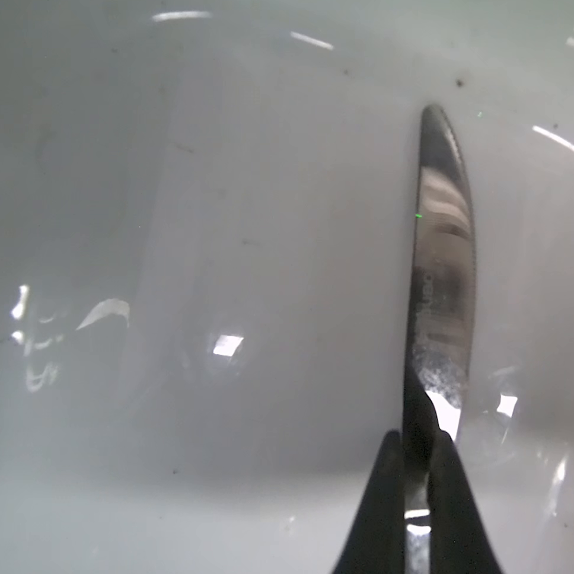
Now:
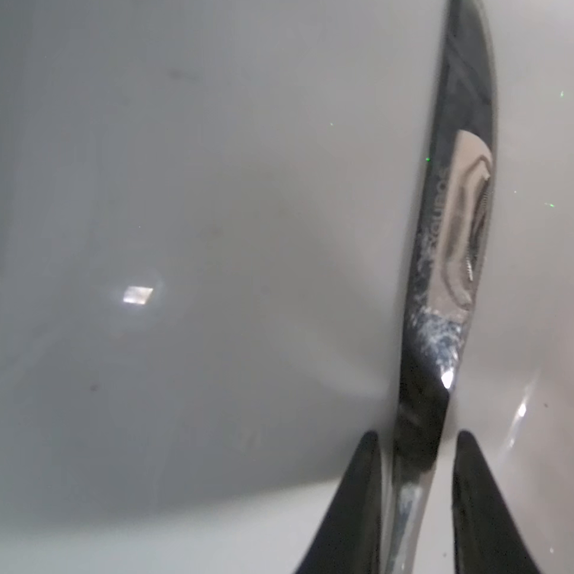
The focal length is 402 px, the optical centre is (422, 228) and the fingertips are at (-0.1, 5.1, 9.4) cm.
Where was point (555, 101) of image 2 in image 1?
[559, 235]
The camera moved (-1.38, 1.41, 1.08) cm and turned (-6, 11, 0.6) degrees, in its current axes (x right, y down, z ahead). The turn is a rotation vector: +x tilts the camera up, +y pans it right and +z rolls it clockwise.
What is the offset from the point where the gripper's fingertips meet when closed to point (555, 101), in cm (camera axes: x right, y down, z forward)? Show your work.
Same point in image 1: (559, 235)
Lens distortion: small, but non-square pixels can throw off triangulation
Depth: about 7.9 cm
Right of the camera: about 2.6 cm
Down from the camera: about -2.3 cm
Offset = (right, down, depth) - fingertips = (2.6, -2.3, 7.9) - (-0.1, 5.1, 9.4) = (2.7, -7.4, -1.5) cm
Between the fingers? no
